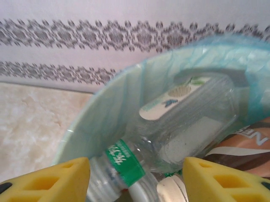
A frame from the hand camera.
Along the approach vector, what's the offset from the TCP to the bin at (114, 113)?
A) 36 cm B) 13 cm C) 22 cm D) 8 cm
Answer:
D)
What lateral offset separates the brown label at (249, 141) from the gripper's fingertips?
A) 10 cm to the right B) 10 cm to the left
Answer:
A)
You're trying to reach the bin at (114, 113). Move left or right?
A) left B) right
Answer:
A)
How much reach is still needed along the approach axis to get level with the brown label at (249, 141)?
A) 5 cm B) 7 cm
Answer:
A)
